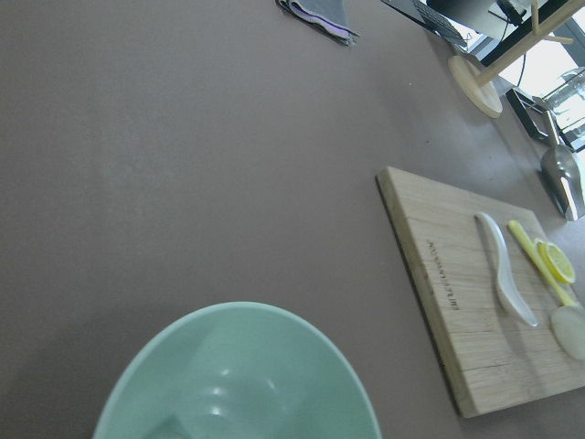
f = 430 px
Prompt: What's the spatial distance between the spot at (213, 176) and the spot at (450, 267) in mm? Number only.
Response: 241

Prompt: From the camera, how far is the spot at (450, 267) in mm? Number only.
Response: 405

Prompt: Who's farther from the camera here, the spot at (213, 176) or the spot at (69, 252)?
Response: spot at (213, 176)

